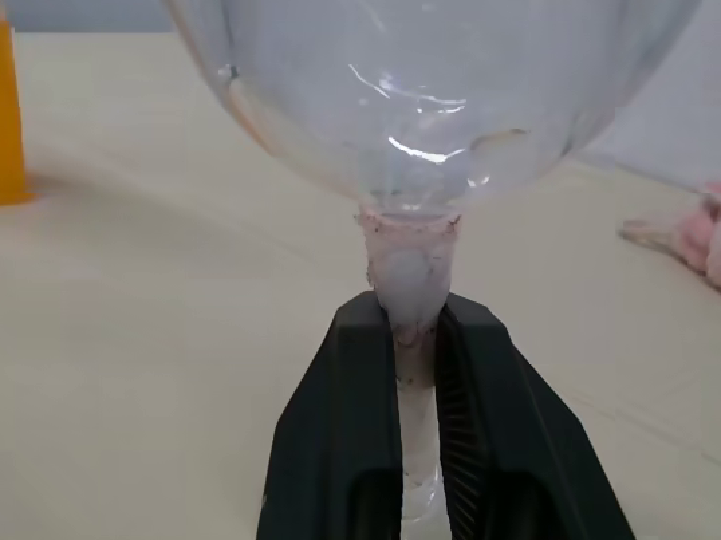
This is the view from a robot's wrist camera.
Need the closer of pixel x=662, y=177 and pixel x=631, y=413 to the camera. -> pixel x=631, y=413
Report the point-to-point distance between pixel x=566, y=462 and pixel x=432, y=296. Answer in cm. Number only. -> 3.1
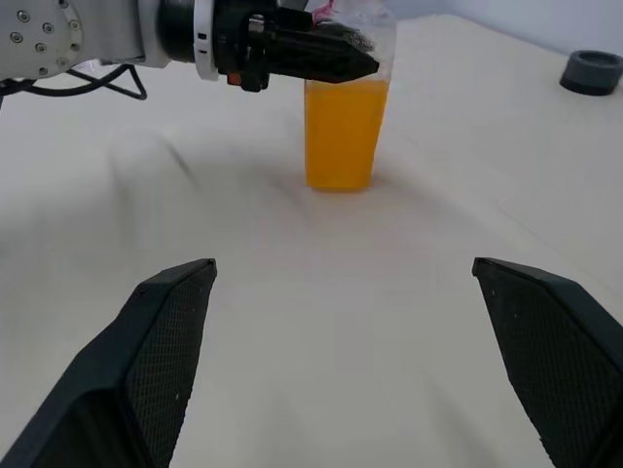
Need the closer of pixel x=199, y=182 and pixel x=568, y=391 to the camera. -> pixel x=568, y=391
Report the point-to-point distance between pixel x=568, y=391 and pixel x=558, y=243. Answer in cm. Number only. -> 24.5
